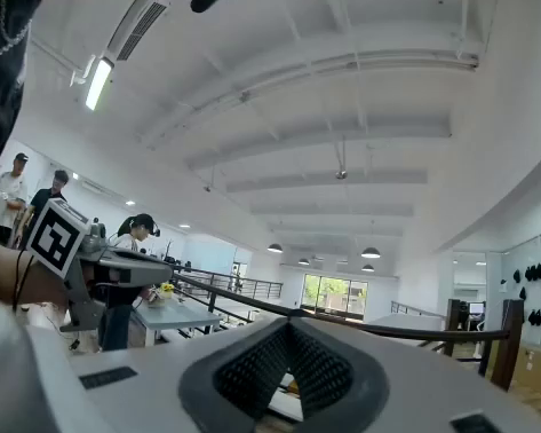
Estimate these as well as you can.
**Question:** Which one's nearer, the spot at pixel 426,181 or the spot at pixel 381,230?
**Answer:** When the spot at pixel 426,181 and the spot at pixel 381,230 are compared by distance to the camera, the closer is the spot at pixel 426,181.

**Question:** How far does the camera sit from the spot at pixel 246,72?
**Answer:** The distance from the camera to the spot at pixel 246,72 is 6.0 ft.

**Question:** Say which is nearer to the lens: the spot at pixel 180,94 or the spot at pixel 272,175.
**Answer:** Between the spot at pixel 180,94 and the spot at pixel 272,175, the one that comes first in depth is the spot at pixel 180,94.

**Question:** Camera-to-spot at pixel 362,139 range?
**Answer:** The camera is separated from the spot at pixel 362,139 by 7.7 ft.

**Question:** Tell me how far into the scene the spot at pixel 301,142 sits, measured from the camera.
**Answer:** The estimated depth of the spot at pixel 301,142 from the camera is 9.4 ft.

